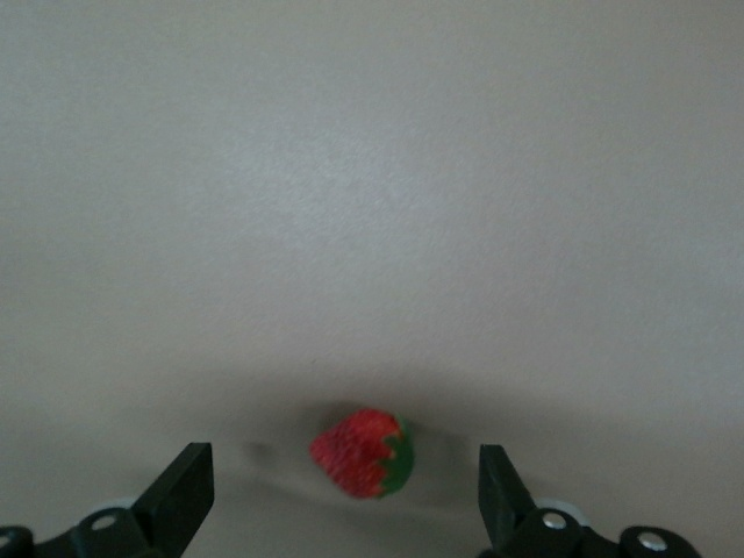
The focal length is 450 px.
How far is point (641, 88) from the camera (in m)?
0.182
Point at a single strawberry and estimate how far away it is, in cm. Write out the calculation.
Pixel: (363, 451)
Edge pixels: (330, 480), (408, 431)
Size in the image = sqrt((408 - 330)^2 + (480 - 431)^2) = 92 px
True size ≈ 3.3 cm
Distance = focal length * true size / size in the image = 450 * 3.3 / 92 = 16.1 cm
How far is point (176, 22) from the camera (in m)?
0.184
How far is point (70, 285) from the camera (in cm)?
18.0
